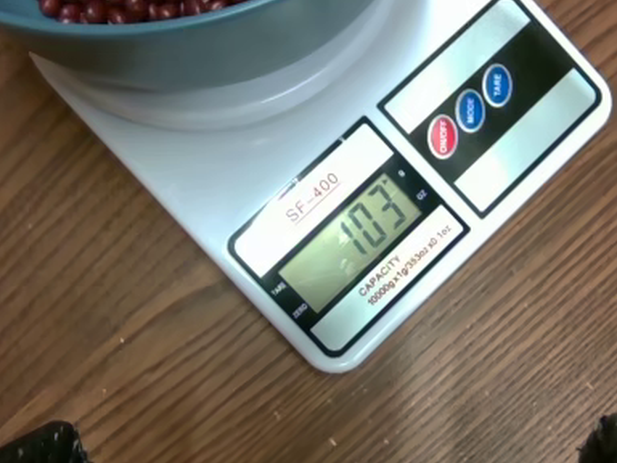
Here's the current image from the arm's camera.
How far do you have to raise or lower the gripper, in its own frame, to point straight at the blue bowl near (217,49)? 6.5 centimeters up relative to the gripper axis.
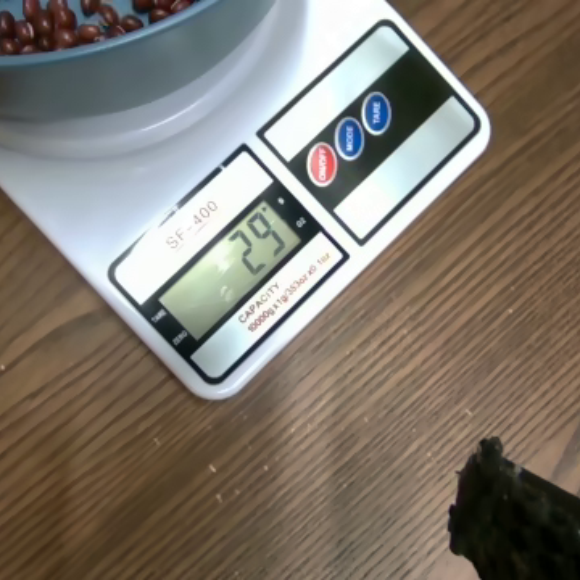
How far do you have to raise or lower the gripper, in its own frame, to point straight at the display? 0.3 centimeters up relative to the gripper axis.
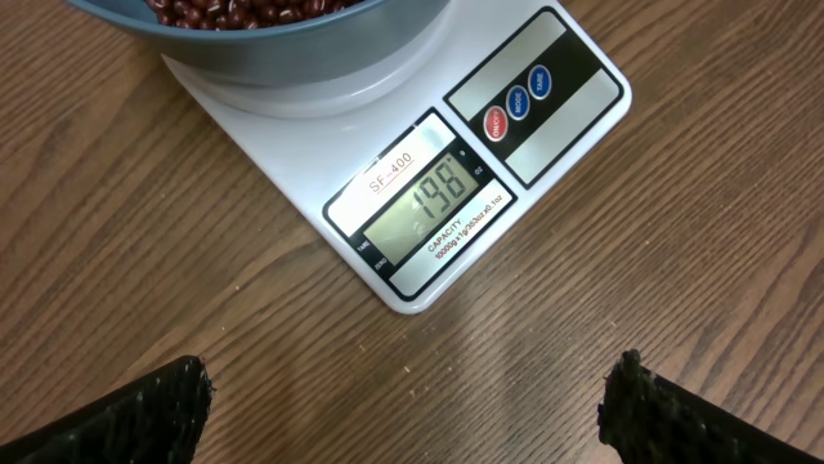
How far do you have to raise or lower the gripper, in its own frame, to point straight at the scale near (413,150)? 2.5 centimeters up relative to the gripper axis.
